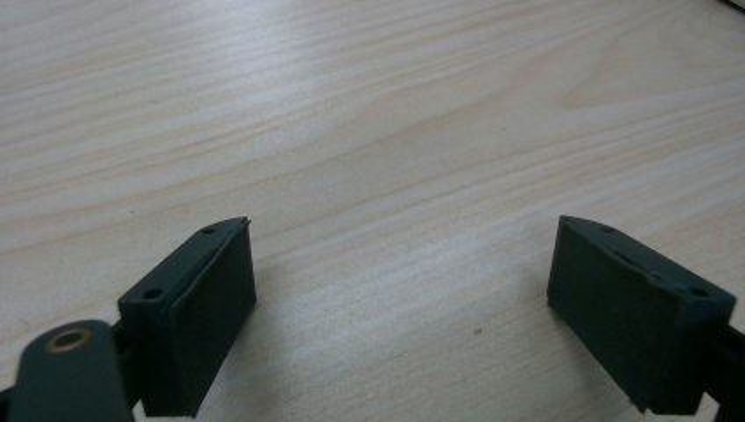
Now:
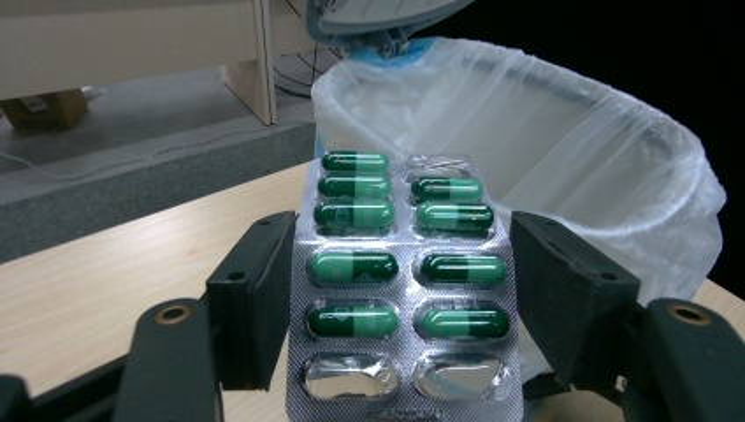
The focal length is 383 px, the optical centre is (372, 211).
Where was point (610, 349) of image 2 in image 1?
on the gripper
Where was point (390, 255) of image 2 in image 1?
moved
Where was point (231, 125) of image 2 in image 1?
out of view
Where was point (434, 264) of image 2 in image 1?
moved
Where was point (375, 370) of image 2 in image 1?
moved
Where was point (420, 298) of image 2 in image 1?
moved
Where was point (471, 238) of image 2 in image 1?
moved
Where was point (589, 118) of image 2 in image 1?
out of view
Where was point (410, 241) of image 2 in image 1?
out of view
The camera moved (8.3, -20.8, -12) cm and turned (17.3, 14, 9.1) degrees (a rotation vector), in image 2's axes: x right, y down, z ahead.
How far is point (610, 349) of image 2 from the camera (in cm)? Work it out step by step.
Match in image 1: it moves with the camera, so can't triangulate
Depth by eye ≈ 7.1 cm
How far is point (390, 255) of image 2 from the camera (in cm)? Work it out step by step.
Match in image 1: it moved, so can't triangulate
Depth by eye ≈ 8.8 cm
